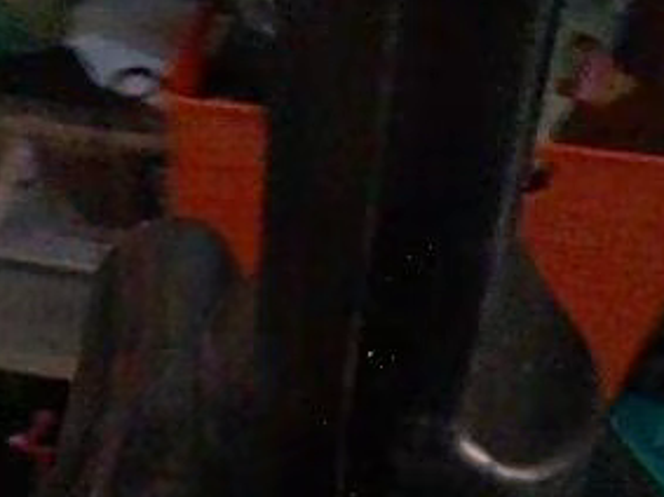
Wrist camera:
Less than 0.08 meters from the camera: is that where the point at (538, 317) is?
A. Yes
B. No
-> A. Yes
Please compute the straight-line distance between the point at (240, 113) and the point at (538, 317).
A. 0.659 meters
B. 0.410 meters
-> B. 0.410 meters
Which is nearer to us in this shot, the point at (634, 116) or the point at (240, 113)?
A. the point at (634, 116)
B. the point at (240, 113)
-> B. the point at (240, 113)
Which one's further back, the point at (153, 352) or the point at (629, 94)?
A. the point at (153, 352)
B. the point at (629, 94)
-> B. the point at (629, 94)
Is the point at (482, 488) in front of the point at (221, 134), as seen from the camera?
A. Yes
B. No
-> A. Yes
Between the point at (482, 488) and the point at (629, 94), how far is it?
A. 0.256 meters
B. 0.534 meters
C. 0.123 meters
D. 1.114 meters
-> B. 0.534 meters
